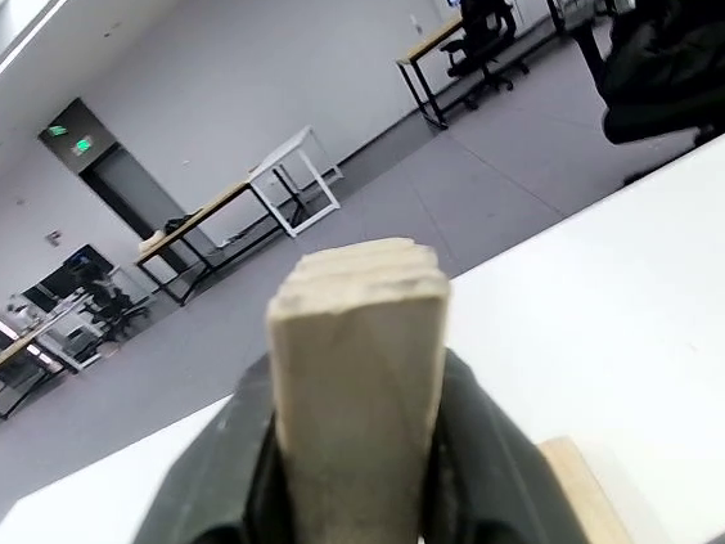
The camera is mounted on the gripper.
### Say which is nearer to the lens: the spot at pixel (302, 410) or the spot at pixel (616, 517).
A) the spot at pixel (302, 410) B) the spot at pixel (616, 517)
A

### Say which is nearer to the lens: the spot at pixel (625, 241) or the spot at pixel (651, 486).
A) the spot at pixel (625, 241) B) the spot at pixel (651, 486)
B

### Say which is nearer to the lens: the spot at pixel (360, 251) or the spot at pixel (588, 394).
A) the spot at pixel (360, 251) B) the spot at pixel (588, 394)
A

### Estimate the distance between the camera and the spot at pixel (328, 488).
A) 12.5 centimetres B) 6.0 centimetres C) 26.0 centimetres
B

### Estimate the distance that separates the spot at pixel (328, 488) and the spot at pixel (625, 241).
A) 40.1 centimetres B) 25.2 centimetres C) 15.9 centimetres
A

